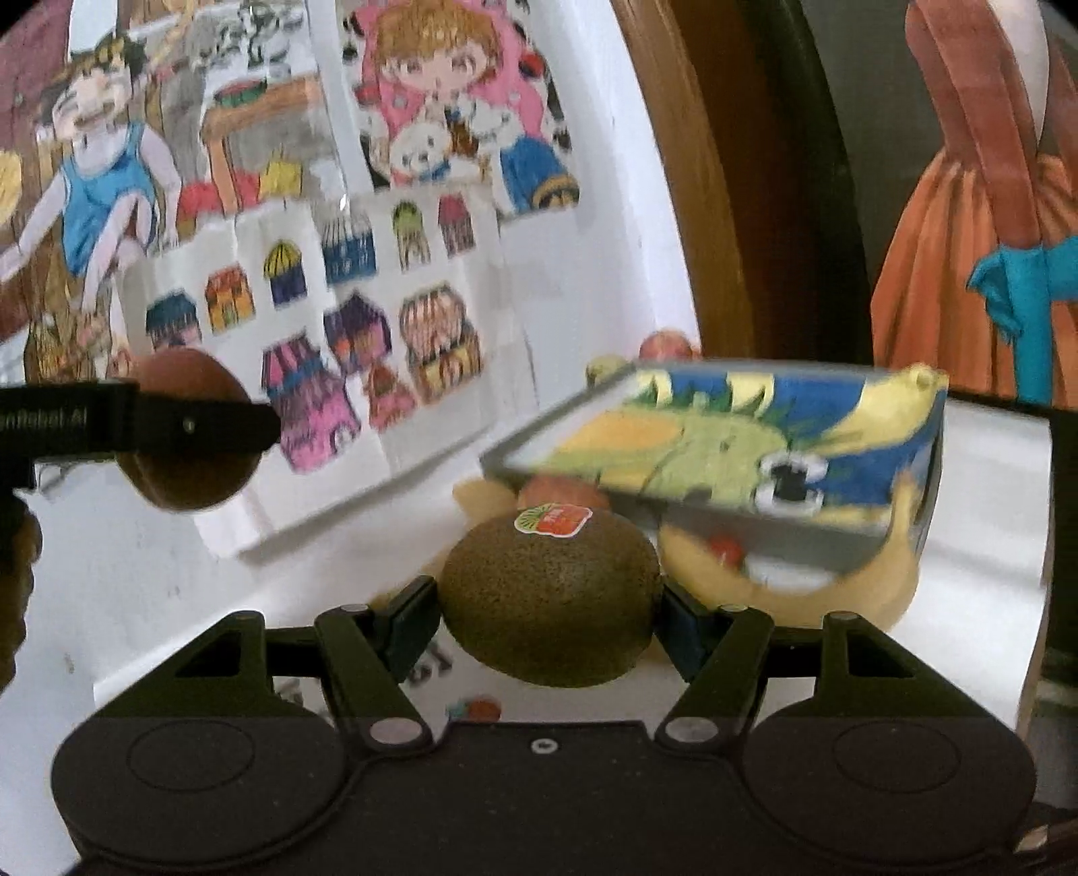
**Dragging the mouse pointer from the small red fruit at pixel (x=728, y=546) to the kiwi in this image, which way would it move, left or right?**
left

**If the banana should be pushed toward the kiwi, do the fingers go on its right or left side in the camera image?**
right

**Pulling the small red fruit at pixel (x=728, y=546) toward the side edge of the photo it's closest to: left or right?**
right

**If this scene were split into depth-ordered layers for compositing, would the layer for the small red fruit at pixel (x=728, y=546) sit above the layer for the kiwi?**
no

**Does `assert z(the kiwi) <= z(the small red fruit at pixel (x=728, y=546))` pass, with z the distance along the camera's optical axis?**
yes

